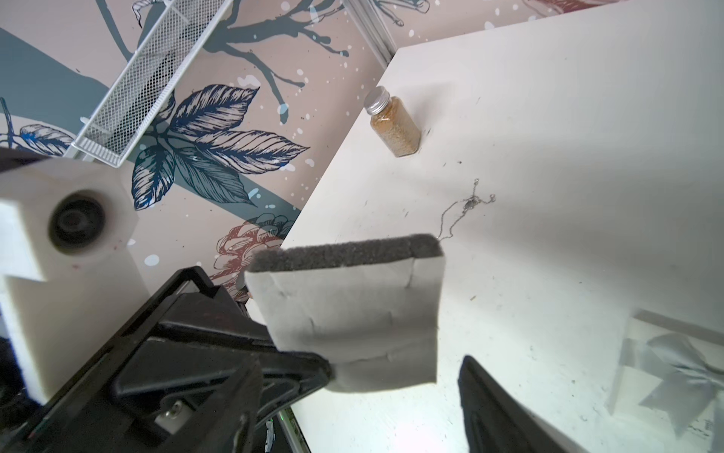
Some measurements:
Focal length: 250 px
the spice jar at (393, 125) span across: 6.0 cm.
length (the spice jar at (393, 125)): 11.9 cm.
